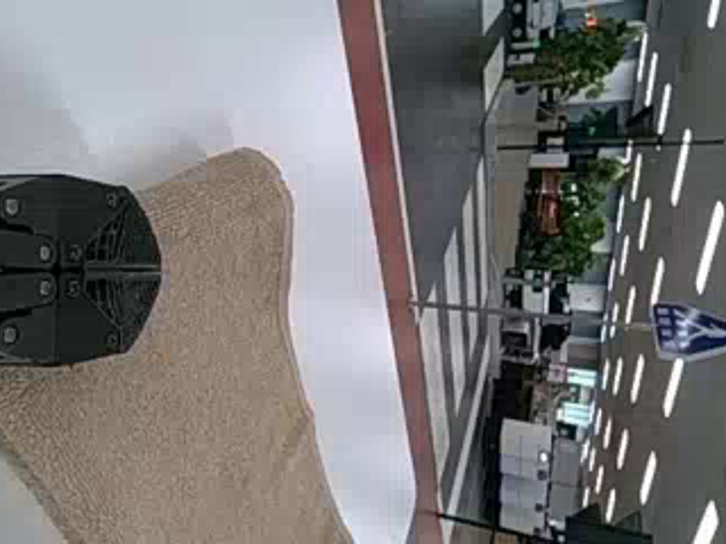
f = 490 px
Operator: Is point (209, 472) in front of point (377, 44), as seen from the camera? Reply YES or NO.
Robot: YES
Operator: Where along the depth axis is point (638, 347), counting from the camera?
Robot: 7.64 m
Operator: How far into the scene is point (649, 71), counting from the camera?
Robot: 7.72 m
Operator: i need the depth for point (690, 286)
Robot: 6.37 m
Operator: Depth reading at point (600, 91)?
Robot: 7.94 m
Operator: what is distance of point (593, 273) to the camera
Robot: 8.59 m
